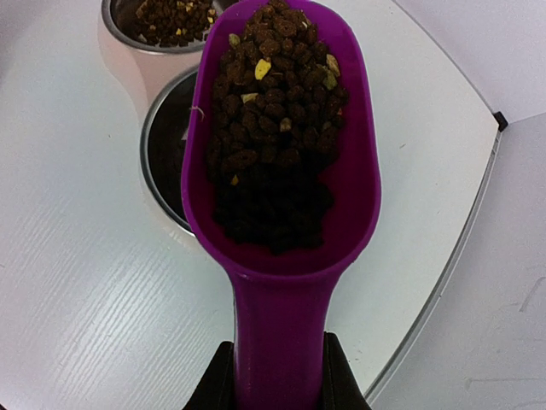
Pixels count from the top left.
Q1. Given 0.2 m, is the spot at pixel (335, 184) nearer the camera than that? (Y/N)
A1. Y.

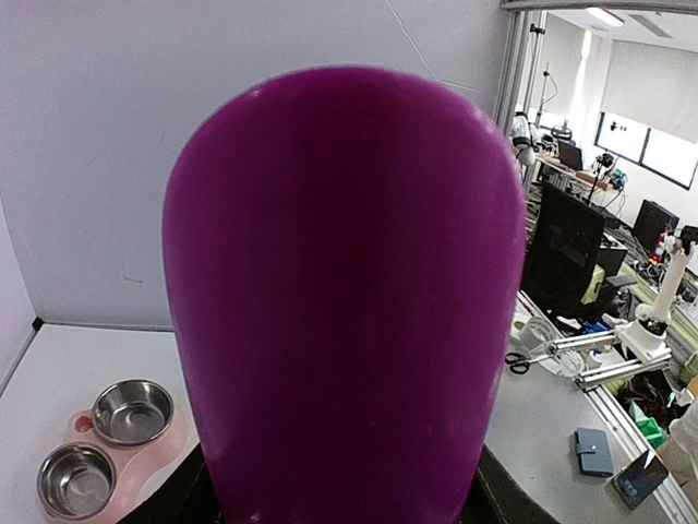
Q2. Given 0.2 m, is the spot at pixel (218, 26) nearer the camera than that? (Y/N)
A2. N.

